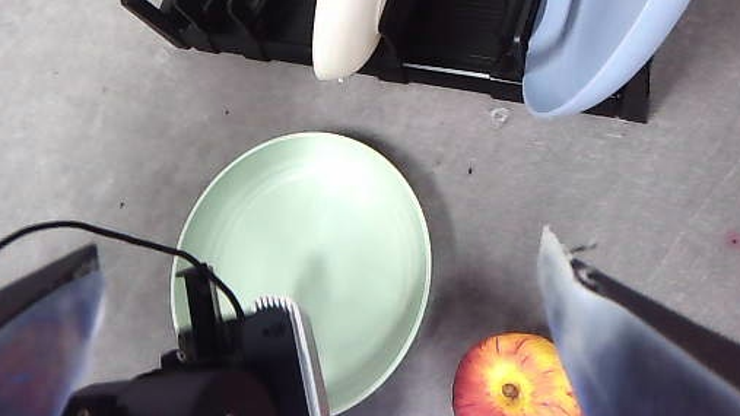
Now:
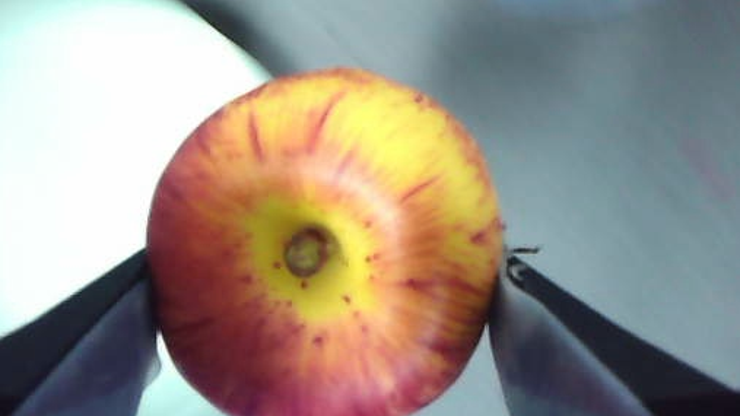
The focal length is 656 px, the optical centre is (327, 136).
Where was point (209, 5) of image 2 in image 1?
[372, 145]
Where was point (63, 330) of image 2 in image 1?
on the gripper
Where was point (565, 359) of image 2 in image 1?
on the gripper
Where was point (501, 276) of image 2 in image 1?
on the gripper
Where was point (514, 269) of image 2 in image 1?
on the gripper
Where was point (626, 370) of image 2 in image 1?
on the gripper
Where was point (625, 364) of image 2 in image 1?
on the gripper
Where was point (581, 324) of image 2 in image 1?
on the gripper
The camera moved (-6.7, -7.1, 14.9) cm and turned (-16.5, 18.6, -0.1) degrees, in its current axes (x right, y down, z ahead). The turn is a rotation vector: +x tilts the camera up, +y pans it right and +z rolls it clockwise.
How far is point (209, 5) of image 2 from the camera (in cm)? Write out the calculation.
In image 1: (372, 145)
Lens distortion: small
Without the rotation = (372, 145) rotated by (16.5, -18.6, 0.1) degrees = (151, -53)
Disparity in x = 151 - 209 = -58 px
Pixels from centre = 151 - 327 = -176 px
Depth = (focal length * move right - pixels from centre * move ahead) / disparity = (656 * (-6.7) - (-176) * 14.9) / (-58) = (-4395.2 - (-2622.4)) / (-58) = -1772.8 / (-58) = 30.6 cm
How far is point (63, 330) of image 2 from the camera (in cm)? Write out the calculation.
In image 1: it moves with the camera, so can't triangulate
Depth by eye ≈ 9.4 cm
